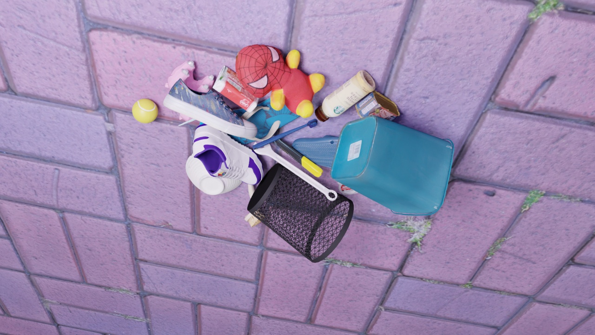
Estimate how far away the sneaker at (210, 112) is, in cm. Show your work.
Edges: (168, 92), (257, 130)
Physical span across the view ≈ 23.2 cm
Span in pixels = √((257 - 168)² + (130 - 92)²) = 97 px
Focal length ≈ 430 px
Distance from the camera = focal length · physical span / span in pixels = 430 · 23.2 / 97 = 102.8 cm
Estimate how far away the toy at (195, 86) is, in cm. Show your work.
Edges: (210, 75), (180, 119)
Physical span across the view ≈ 13.8 cm
Span in pixels = √((210 - 180)² + (119 - 75)²) = 53 px
Distance from the camera = focal length · physical span / span in pixels = 430 · 13.8 / 53 = 112.0 cm
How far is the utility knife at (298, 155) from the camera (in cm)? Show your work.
Edges: (276, 140), (321, 174)
Physical span across the view ≈ 15.7 cm
Span in pixels = √((321 - 276)² + (174 - 140)²) = 56 px
Distance from the camera = focal length · physical span / span in pixels = 430 · 15.7 / 56 = 120.6 cm
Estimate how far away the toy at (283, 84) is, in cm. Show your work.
Edges: (237, 54), (323, 87)
Physical span across the view ≈ 21.5 cm
Span in pixels = √((323 - 237)² + (87 - 54)²) = 92 px
Distance from the camera = focal length · physical span / span in pixels = 430 · 21.5 / 92 = 100.5 cm
